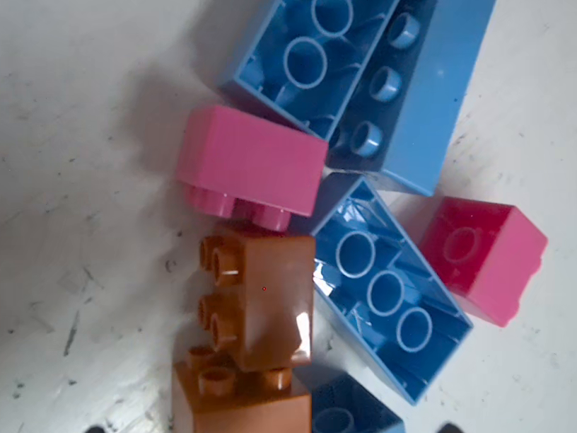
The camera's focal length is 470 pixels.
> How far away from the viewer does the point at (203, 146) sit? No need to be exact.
114 millimetres
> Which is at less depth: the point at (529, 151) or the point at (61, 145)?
The point at (61, 145)
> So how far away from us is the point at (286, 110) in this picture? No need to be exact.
136 millimetres
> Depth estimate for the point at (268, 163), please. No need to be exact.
118 millimetres
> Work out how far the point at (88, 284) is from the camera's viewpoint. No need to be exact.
134 millimetres
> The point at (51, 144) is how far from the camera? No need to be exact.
125 millimetres
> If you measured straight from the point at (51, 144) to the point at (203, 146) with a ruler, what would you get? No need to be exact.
45 millimetres
